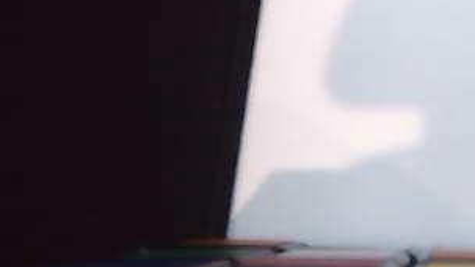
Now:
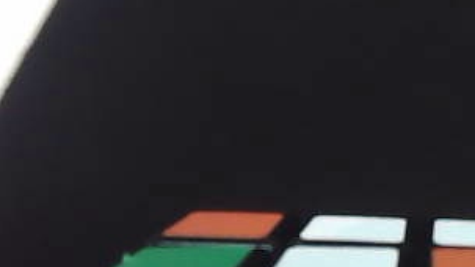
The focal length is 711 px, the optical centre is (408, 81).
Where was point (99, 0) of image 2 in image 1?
out of view
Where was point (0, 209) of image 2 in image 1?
out of view
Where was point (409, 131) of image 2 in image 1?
out of view
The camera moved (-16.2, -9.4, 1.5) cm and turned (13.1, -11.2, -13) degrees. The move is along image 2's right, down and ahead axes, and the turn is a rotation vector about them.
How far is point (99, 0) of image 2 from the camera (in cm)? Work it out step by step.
Same point in image 1: out of view, so can't triangulate
Depth ≈ 27.5 cm
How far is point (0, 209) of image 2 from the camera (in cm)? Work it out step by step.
Same point in image 1: out of view, so can't triangulate
Depth ≈ 24.7 cm
